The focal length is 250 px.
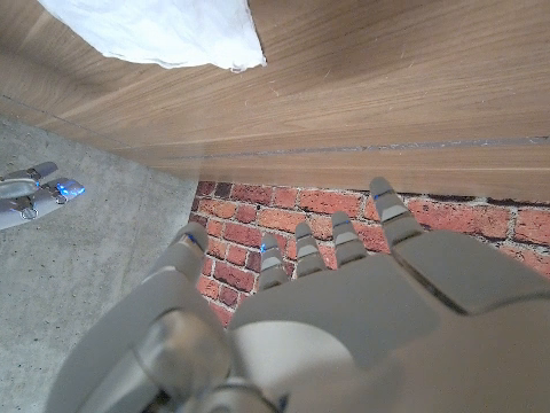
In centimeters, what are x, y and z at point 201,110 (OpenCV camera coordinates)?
(-11.4, -13.5, 39.5)

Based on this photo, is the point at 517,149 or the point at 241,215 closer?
the point at 517,149

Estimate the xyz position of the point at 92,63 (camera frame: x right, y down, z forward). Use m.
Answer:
(-0.231, -0.165, 0.323)

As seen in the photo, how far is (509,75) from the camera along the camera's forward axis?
0.21 m

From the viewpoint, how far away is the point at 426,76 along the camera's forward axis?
23.1 cm

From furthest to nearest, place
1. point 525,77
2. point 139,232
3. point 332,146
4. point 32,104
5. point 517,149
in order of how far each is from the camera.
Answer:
point 139,232
point 32,104
point 332,146
point 517,149
point 525,77

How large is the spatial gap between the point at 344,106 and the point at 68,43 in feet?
1.06

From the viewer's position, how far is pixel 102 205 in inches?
34.61

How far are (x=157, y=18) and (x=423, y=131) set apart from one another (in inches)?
12.25

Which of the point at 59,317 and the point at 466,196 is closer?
the point at 466,196

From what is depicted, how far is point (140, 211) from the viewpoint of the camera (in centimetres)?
97.8

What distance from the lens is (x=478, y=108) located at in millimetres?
259

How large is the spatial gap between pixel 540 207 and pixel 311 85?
0.51m

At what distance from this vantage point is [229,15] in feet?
0.67

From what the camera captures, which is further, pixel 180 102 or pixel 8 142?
pixel 8 142

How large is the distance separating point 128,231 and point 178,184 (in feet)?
0.85

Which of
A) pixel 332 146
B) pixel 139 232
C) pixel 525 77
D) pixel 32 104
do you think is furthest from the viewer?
pixel 139 232

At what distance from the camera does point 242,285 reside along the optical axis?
2.773ft

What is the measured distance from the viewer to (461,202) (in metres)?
0.55

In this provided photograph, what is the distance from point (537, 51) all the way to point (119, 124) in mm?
639

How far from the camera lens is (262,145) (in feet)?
1.60

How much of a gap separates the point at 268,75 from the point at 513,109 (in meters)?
0.24

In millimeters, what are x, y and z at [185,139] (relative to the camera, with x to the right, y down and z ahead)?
(-195, -133, 552)
